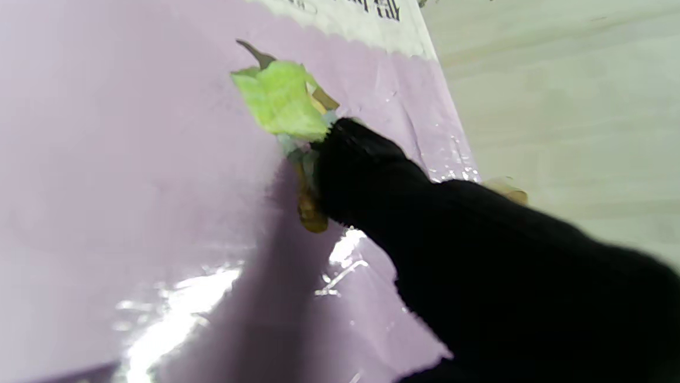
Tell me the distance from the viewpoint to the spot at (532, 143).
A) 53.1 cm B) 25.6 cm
A)
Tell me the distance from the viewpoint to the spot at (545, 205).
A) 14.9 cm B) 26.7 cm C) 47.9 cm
C)
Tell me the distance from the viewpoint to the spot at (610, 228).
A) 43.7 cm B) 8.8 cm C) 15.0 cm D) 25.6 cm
A)
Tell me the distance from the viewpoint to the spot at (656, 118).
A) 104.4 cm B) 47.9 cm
B)
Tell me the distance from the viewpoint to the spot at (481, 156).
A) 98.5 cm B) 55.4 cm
B)
